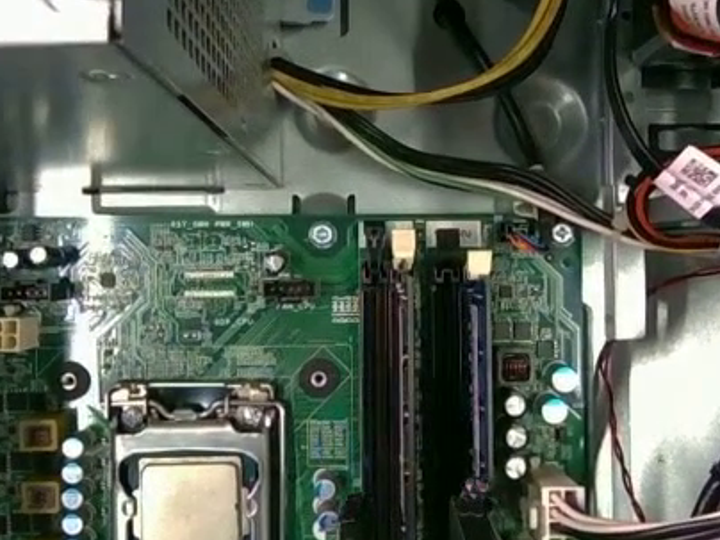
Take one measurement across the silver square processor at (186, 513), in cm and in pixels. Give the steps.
True size ≈ 3.0 cm
Edge pixels: (138, 513), (241, 513)
Size in the image = 241 - 138 = 103 px
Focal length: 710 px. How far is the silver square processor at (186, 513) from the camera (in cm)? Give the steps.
Distance from the camera = focal length × true size / size in the image = 710 × 3.0 / 103 = 20.7 cm
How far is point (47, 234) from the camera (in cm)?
21.4
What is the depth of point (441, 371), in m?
0.207
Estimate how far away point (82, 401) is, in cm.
21.2
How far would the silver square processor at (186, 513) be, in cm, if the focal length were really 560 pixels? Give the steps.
Distance from the camera = focal length × true size / size in the image = 560 × 3.0 / 103 = 16.3 cm
